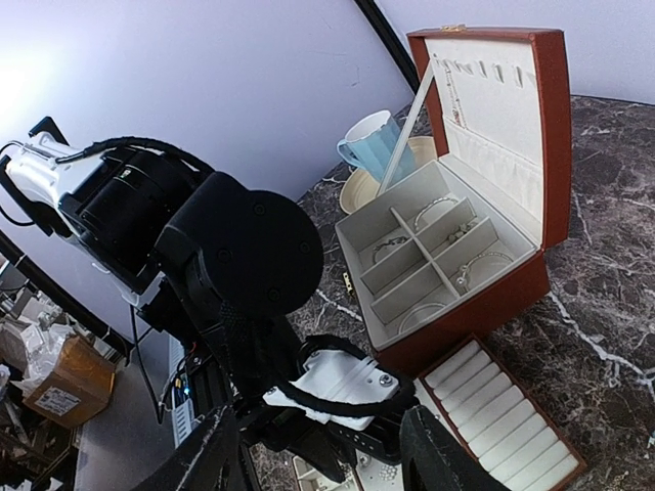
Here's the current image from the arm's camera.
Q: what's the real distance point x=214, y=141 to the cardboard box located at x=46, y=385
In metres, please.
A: 0.673 meters.
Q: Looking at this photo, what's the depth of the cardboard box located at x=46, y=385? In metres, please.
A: 0.578 meters.
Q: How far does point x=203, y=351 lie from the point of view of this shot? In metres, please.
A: 0.559 meters.
